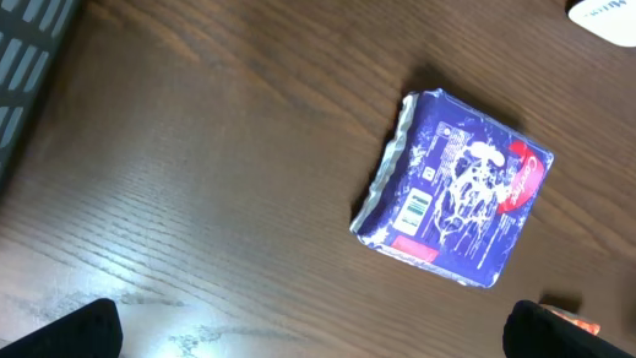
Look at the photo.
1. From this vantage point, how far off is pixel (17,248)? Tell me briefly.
Depth: 282 mm.
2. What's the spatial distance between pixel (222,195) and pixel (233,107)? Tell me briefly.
70 mm or so.
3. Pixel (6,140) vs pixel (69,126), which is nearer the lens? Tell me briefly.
Pixel (6,140) is closer.
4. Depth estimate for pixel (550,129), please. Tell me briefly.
I'd estimate 387 mm.
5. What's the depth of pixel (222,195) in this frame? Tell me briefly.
It's roughly 316 mm from the lens.
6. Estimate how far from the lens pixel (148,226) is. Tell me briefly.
It's about 304 mm away.
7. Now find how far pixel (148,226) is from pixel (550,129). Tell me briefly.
roughly 375 mm
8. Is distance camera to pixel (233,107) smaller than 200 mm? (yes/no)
no
